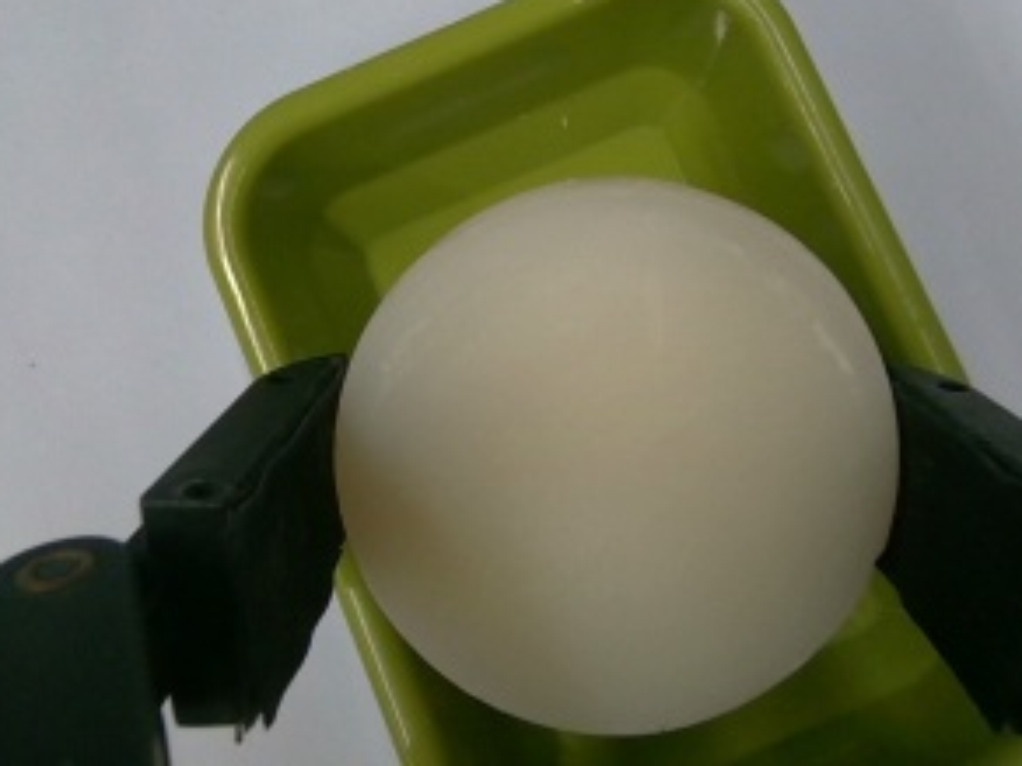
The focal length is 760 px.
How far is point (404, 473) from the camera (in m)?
0.072
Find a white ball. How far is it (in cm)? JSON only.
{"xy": [617, 449], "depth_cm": 6.8}
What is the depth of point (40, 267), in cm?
15.2
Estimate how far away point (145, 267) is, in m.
0.150
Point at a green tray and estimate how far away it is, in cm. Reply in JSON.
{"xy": [628, 75], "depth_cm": 12.8}
